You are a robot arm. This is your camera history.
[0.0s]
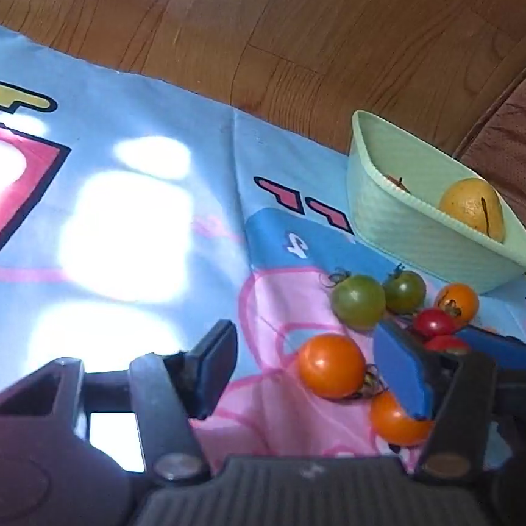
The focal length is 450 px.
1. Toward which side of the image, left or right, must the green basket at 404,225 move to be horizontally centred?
Left
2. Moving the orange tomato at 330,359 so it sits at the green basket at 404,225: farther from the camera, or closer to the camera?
Farther
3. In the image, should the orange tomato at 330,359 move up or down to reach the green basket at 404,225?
Up
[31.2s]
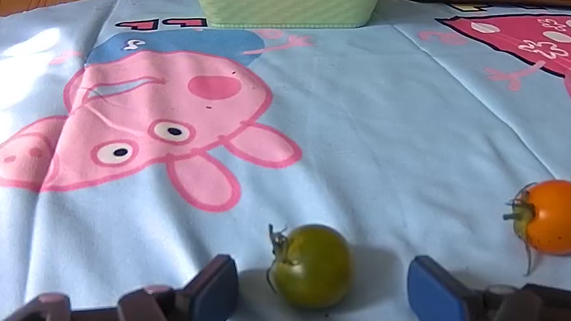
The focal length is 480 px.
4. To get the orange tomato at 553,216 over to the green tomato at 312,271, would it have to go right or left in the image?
Left
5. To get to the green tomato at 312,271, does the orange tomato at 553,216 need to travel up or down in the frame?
Down
